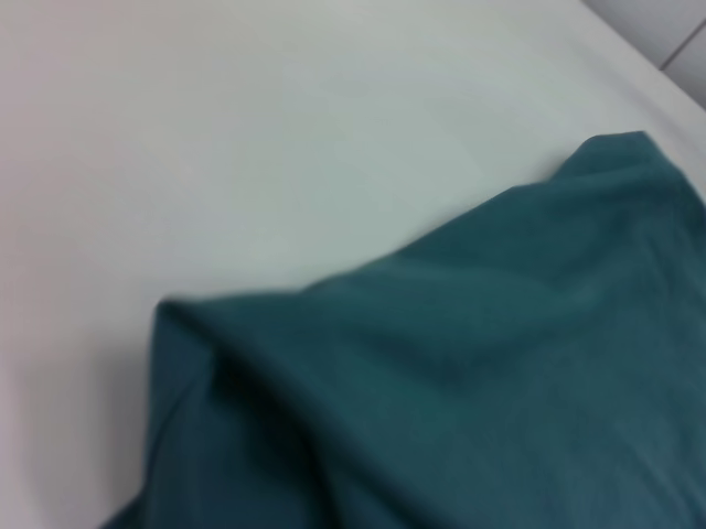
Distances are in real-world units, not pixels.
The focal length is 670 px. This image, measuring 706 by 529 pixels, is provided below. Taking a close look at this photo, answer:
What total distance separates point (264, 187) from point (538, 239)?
0.520 feet

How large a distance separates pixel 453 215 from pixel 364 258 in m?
0.086

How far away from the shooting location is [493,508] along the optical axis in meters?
0.258

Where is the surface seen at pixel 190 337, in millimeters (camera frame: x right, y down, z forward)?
(-54, 24, 234)

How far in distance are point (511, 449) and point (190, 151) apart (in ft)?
0.666

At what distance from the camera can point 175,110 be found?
13.59 inches

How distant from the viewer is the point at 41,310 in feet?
0.800

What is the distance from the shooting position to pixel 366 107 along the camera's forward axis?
1.423ft

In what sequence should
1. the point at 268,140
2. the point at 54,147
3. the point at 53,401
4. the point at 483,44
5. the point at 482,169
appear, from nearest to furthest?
the point at 53,401 → the point at 54,147 → the point at 268,140 → the point at 482,169 → the point at 483,44

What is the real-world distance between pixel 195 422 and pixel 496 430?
13.2 cm

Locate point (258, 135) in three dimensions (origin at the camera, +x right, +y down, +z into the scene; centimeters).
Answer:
(-4.7, -7.3, 36.3)

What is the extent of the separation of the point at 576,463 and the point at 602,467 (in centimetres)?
1.6

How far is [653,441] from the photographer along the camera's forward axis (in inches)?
13.02

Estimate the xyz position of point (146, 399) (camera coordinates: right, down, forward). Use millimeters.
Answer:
(-71, 46, 240)

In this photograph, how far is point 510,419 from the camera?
29.3 cm

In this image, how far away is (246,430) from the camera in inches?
8.88

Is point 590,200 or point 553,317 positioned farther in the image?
point 590,200

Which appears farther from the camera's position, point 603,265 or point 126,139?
point 603,265

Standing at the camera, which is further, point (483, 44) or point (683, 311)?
point (483, 44)

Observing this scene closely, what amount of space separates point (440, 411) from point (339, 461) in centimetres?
5.9

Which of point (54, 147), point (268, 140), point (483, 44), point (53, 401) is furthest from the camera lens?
point (483, 44)

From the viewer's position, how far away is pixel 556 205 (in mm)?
406

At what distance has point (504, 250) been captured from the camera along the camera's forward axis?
362mm
